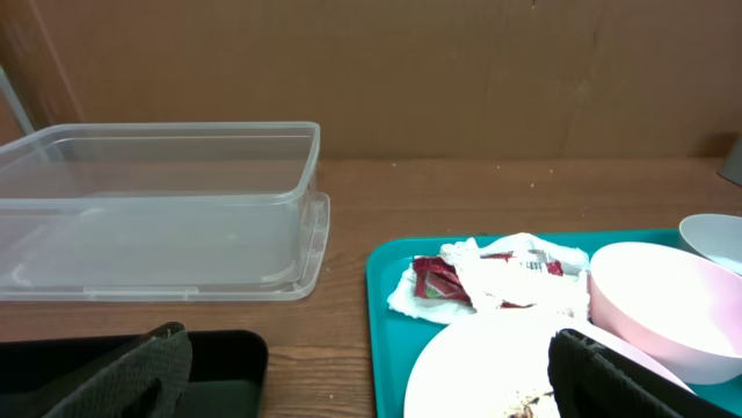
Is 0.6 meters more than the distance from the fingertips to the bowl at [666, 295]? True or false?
true

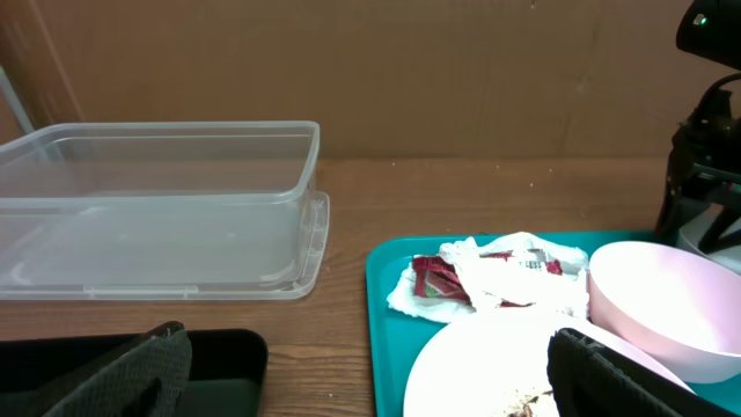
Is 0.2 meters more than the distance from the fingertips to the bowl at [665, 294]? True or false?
false

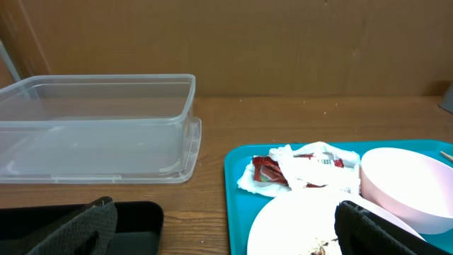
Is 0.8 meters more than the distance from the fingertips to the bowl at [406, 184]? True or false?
true

